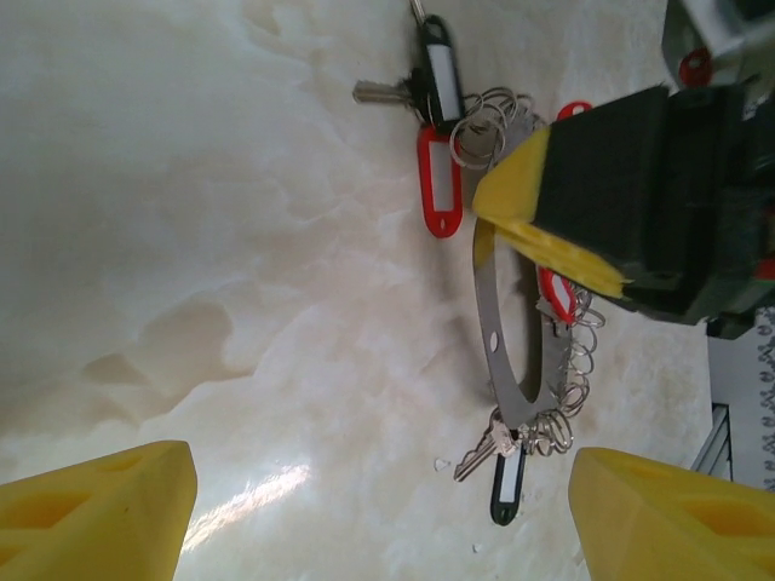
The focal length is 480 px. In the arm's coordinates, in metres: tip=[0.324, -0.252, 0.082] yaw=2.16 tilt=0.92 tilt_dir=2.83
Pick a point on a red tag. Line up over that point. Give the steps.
Red tag: at (438, 182)
Where the gripper would land: (219, 419)
Gap right in the image: about 0.093 m
Gap up in the image: about 0.089 m
Image right, in the arm's axes = (cos(yaw), sin(yaw)) = (cos(2.16), sin(2.16)) = (-0.556, 0.831)
Image up, in the arm's axes = (-sin(yaw), cos(yaw)) = (-0.831, -0.556)
Move = gap right * image right + gap up * image up = 0.093 * (-0.556, 0.831) + 0.089 * (-0.831, -0.556) = (-0.126, 0.028) m
Goal = tip + move = (0.324, -0.252) + (-0.126, 0.028) = (0.198, -0.224) m
Length of the move = sqrt((-0.126)^2 + 0.028^2) = 0.129 m
Lined up before moving (within 0.02 m)? 0.129 >= 0.02, so no
